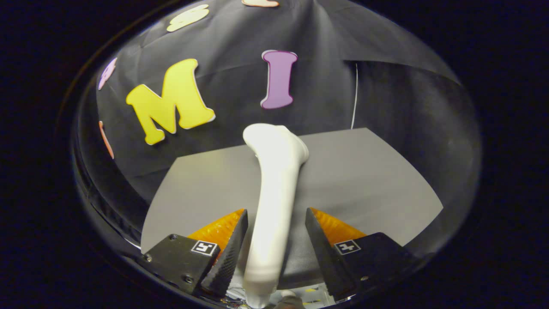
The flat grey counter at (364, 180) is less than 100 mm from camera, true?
no
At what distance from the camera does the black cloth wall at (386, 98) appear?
355 mm
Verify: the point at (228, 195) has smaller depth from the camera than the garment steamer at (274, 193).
no
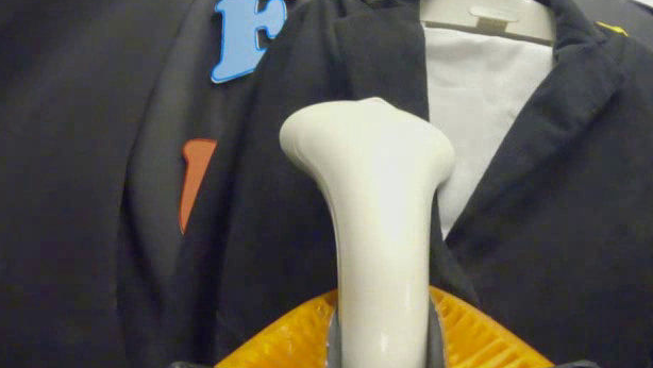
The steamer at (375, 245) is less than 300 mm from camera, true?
yes
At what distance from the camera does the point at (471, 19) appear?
268 mm
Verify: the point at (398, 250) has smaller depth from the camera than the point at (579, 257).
yes
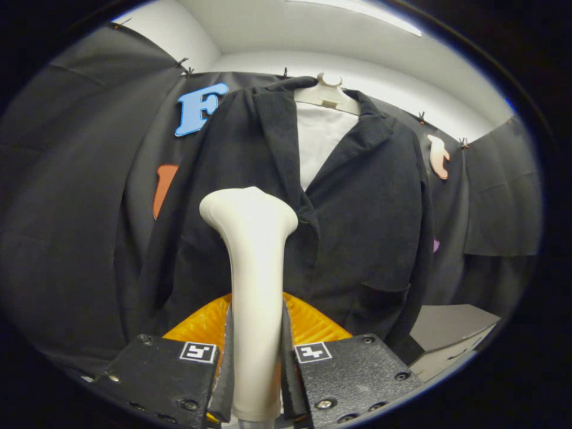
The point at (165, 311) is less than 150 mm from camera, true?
no
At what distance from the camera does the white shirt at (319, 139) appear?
281 mm
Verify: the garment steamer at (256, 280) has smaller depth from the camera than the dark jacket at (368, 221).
yes
